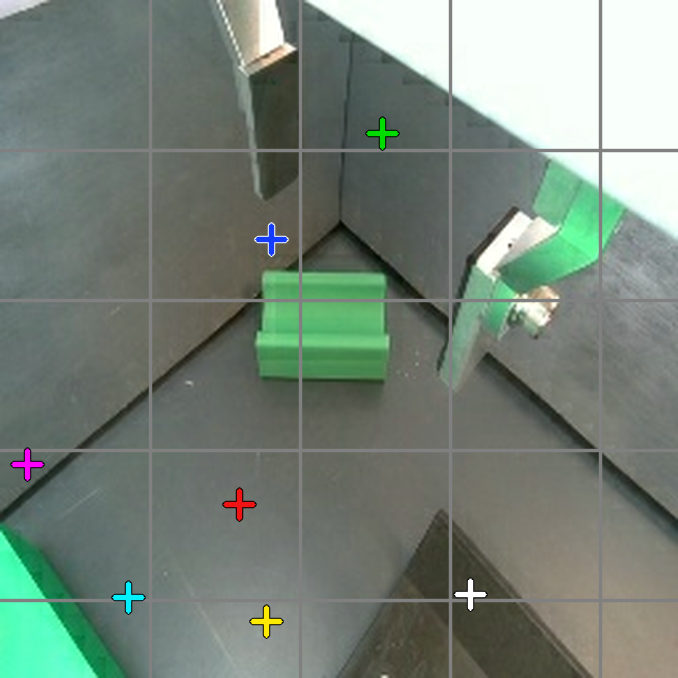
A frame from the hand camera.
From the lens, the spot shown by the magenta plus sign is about 28.3 cm away.
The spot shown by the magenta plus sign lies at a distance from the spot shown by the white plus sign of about 29.6 cm.
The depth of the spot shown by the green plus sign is 38.7 cm.
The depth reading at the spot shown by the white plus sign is 23.8 cm.
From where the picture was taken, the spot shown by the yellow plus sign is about 25.3 cm away.
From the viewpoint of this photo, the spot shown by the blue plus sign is 37.1 cm away.
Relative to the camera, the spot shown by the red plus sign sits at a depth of 28.6 cm.
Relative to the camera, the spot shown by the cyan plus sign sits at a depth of 25.8 cm.
